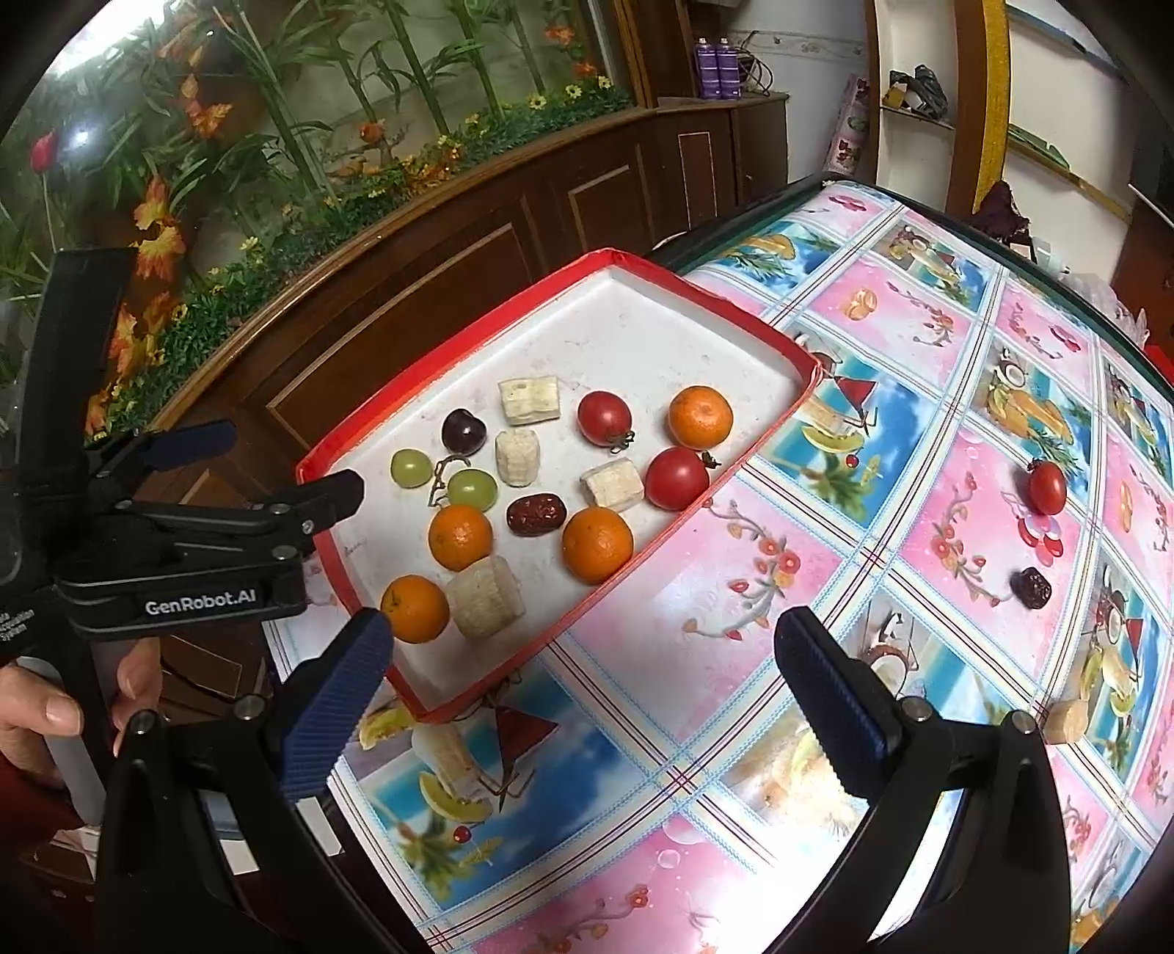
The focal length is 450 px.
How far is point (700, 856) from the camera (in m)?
0.142
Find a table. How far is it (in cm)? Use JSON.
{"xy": [734, 770], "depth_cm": 16.2}
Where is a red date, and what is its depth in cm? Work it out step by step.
Pixel: (535, 514)
Edge pixels: (507, 522), (565, 508)
Apparent span = √((565 − 507)² + (522 − 508)²) = 60 px
True span ≈ 3.2 cm
Depth = focal length × true span ÷ apparent span = 450 × 3.2 ÷ 60 = 24.0 cm
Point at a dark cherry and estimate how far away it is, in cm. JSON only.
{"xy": [463, 430], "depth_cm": 26.3}
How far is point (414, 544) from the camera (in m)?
0.254
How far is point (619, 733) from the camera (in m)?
0.184
